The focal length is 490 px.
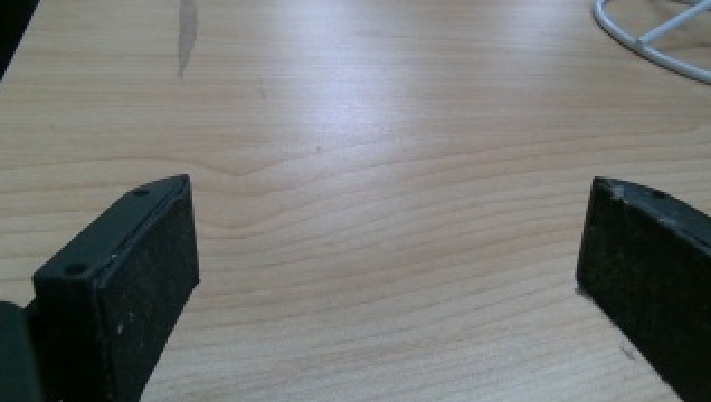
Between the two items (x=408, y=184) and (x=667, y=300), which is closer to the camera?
(x=667, y=300)

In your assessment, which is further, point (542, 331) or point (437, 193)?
point (437, 193)

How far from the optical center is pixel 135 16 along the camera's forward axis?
0.833 ft

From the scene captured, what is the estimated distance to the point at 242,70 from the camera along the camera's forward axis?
23.0 centimetres

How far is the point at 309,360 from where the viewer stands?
133 mm

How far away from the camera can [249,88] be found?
22.0 centimetres

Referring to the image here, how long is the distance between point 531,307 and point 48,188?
0.167 m

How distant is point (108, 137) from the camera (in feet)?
0.608

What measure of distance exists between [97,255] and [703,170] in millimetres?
239

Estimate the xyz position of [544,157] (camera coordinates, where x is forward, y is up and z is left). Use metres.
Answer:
(0.209, 0.019, -0.080)

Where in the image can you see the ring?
(700,32)

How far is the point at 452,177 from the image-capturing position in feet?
0.635

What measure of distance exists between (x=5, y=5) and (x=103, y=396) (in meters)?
1.491

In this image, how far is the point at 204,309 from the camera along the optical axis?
13.9 centimetres

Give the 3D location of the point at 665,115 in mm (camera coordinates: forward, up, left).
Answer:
(244, 43, -154)

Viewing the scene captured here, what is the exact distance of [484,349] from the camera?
0.142 metres

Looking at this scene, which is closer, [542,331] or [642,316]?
[642,316]

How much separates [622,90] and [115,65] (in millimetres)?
255
